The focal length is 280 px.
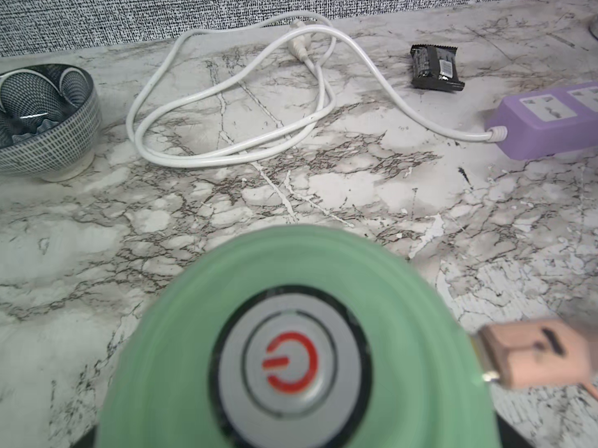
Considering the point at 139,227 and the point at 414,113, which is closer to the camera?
the point at 139,227

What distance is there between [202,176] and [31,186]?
15.0 cm

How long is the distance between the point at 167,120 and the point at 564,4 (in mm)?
622

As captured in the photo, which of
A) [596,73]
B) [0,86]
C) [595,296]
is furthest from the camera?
[596,73]

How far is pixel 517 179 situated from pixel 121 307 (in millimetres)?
316

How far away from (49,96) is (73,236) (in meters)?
0.138

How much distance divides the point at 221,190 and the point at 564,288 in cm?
25.0

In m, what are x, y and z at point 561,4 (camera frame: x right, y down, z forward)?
(0.415, -0.328, 0.445)

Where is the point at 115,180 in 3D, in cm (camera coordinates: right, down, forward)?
(-16.2, -3.6, 24.1)

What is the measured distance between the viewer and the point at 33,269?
19.3 centimetres

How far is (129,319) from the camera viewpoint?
172 millimetres

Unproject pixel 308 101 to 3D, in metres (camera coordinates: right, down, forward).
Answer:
(0.010, -0.127, 0.306)

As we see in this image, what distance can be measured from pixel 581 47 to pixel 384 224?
0.401 metres

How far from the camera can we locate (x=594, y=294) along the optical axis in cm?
17.7

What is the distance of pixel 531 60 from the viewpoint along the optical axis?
348 mm

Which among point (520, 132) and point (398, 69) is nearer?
point (520, 132)

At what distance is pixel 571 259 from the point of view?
7.51 inches

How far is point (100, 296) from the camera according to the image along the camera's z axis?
0.181 metres

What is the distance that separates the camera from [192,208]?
22.2 cm

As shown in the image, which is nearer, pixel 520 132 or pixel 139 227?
pixel 139 227

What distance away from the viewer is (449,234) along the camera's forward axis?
0.670 ft

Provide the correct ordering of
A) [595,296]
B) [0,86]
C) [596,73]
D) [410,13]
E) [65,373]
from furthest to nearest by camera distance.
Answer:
[410,13] → [596,73] → [0,86] → [595,296] → [65,373]

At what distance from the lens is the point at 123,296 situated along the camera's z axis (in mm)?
181
